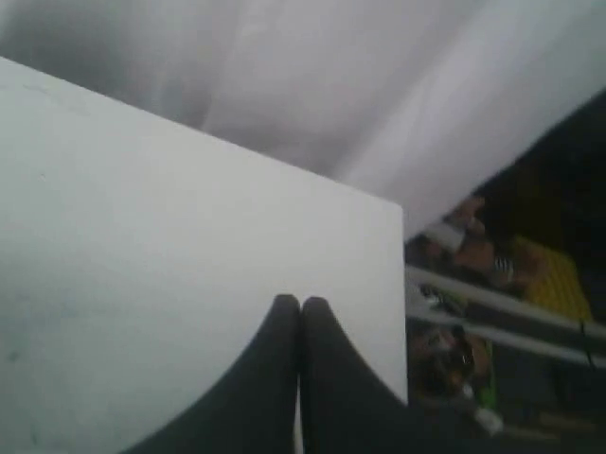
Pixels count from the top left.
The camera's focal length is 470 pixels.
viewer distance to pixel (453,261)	63 in.
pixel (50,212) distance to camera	18 in.
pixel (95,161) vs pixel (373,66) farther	Pixel (373,66).
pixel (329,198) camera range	24 in.
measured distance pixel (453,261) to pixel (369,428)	63 in.
